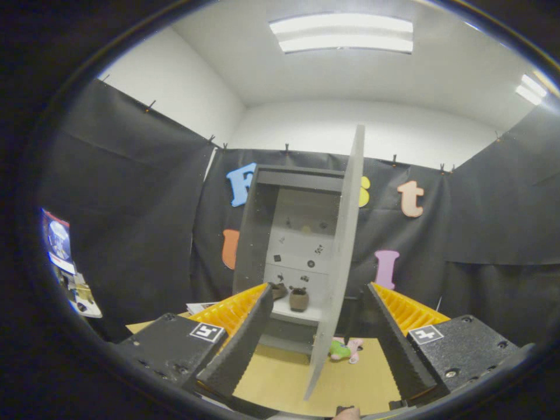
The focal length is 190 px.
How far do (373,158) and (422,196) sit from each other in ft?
1.464

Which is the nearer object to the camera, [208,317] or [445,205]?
[208,317]

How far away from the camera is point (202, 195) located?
134.9 cm

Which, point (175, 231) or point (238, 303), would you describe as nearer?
point (238, 303)

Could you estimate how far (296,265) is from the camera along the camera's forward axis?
0.870 meters

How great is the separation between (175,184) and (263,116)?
1.534m

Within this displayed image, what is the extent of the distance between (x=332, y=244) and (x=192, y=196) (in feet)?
3.413

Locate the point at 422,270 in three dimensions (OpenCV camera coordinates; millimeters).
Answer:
(825, 428, 820)

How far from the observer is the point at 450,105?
111.4 cm

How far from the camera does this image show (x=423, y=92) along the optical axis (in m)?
1.187

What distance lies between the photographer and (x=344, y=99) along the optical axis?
1802 millimetres

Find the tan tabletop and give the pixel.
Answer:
(283, 379)

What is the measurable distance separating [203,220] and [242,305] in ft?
4.267

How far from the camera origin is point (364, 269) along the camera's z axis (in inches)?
38.51

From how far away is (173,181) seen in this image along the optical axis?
113.8 centimetres

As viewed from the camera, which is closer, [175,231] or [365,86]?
[175,231]

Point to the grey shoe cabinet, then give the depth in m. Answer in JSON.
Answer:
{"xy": [283, 233], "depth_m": 0.927}

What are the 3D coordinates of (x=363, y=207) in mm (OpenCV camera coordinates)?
(508, -20, 1069)

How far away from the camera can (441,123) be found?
3.951 feet
